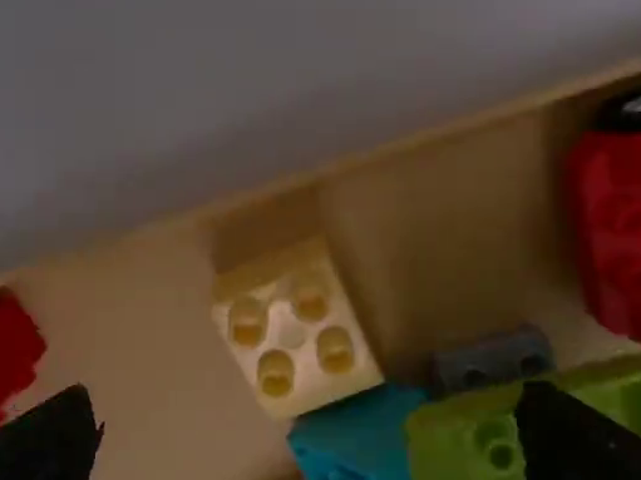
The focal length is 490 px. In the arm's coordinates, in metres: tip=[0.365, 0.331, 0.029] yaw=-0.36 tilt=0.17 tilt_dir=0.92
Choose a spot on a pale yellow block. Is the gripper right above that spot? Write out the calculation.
Pale yellow block: at (294, 327)
Going straight down, the gripper lands at: (302, 337)
Gap right in the picture ≈ -0.002 m
Gap up in the picture ≈ 0.002 m
Picture right, in the arm's axes = (cos(yaw), sin(yaw)) = (cos(-0.36), sin(-0.36)) = (0.936, -0.352)
Picture up, in the arm's axes = (-sin(yaw), cos(yaw)) = (0.352, 0.936)
Move = gap right · picture right + gap up · picture up = -0.002 · (0.936, -0.352) + 0.002 · (0.352, 0.936) = (-0.001, 0.003) m
Target = tip + move = (0.365, 0.331) + (-0.001, 0.003) = (0.364, 0.334) m
Distance to move = √((-0.001)² + 0.003²) = 0.003 m
Lined up (within 0.02 m)? 0.003 < 0.02, so yes
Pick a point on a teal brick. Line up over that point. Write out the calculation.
Teal brick: at (359, 461)
Going straight down, the gripper lands at: (302, 337)
Gap right in the picture ≈ 0.014 m
Gap up in the picture ≈ -0.032 m
Picture right, in the arm's axes = (cos(yaw), sin(yaw)) = (cos(-0.36), sin(-0.36)) = (0.936, -0.352)
Picture up, in the arm's axes = (-sin(yaw), cos(yaw)) = (0.352, 0.936)
Move = gap right · picture right + gap up · picture up = 0.014 · (0.936, -0.352) + (-0.032) · (0.352, 0.936) = (0.002, -0.035) m
Target = tip + move = (0.365, 0.331) + (0.002, -0.035) = (0.367, 0.296) m
Distance to move = √(0.002² + (-0.035)²) = 0.035 m
Lined up to begin with (within 0.02 m)? 0.035 ≥ 0.02, so no
